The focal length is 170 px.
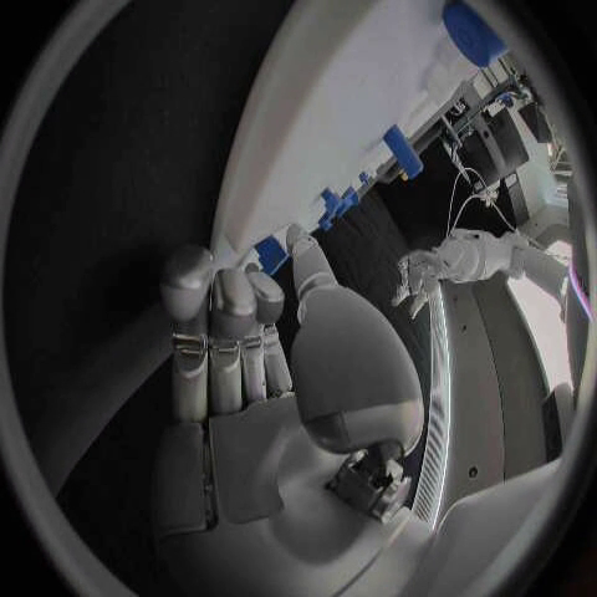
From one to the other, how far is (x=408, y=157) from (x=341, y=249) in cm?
119.9

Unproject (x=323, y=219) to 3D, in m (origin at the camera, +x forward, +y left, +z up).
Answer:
(0.280, -0.053, 0.112)

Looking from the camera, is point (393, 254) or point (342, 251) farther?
point (393, 254)

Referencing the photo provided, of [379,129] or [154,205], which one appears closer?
[154,205]

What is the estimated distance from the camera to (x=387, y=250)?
67.63 inches

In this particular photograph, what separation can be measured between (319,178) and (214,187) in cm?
5.7

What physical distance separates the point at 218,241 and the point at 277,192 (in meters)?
0.042

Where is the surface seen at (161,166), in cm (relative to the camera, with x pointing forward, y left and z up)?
(3.4, 4.0, 3.2)

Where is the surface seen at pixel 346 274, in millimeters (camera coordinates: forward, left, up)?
(1165, -376, 141)

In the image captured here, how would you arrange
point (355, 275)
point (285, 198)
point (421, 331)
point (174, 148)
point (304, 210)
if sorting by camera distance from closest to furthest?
point (174, 148) → point (285, 198) → point (304, 210) → point (355, 275) → point (421, 331)

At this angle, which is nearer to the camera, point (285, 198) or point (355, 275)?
point (285, 198)

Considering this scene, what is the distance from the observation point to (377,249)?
1587mm

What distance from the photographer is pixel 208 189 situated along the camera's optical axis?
59 mm

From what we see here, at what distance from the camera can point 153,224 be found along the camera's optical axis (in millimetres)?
48

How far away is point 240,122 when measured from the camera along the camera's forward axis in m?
0.044

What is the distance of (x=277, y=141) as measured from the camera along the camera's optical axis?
4.2 cm

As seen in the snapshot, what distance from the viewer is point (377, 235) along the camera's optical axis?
1701 millimetres

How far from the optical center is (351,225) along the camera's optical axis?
1.462 m

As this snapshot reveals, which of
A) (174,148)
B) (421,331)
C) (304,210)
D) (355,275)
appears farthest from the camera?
(421,331)

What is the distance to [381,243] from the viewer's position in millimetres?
1690

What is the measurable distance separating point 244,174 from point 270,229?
0.043 m

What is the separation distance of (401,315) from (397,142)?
1.688 m

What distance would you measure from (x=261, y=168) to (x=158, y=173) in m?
0.034
